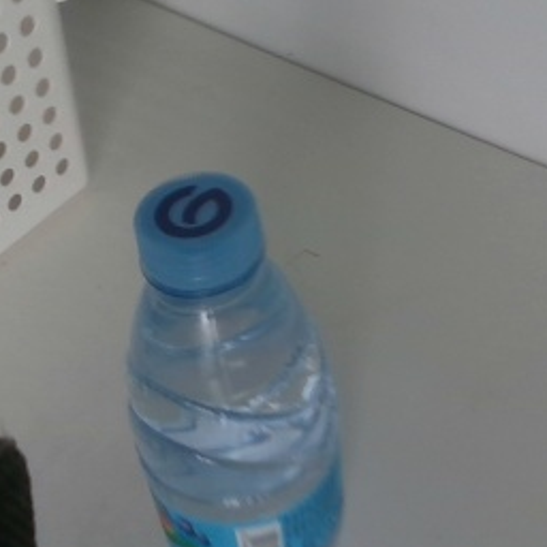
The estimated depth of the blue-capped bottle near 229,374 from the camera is 25 cm.
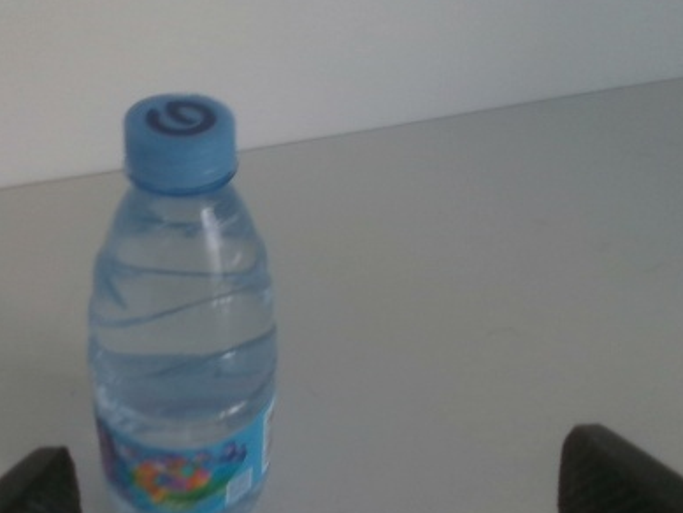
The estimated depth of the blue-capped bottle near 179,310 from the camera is 24 cm.
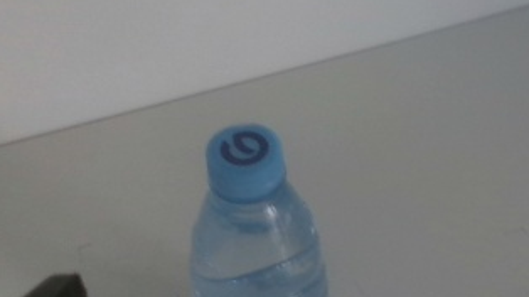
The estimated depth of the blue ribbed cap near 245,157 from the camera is 30 cm.
